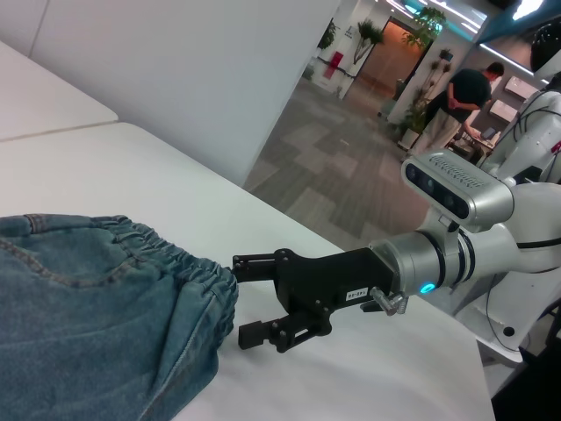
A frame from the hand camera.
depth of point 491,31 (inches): 217
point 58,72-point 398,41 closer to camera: point 58,72
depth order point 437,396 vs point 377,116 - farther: point 377,116
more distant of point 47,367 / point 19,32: point 19,32
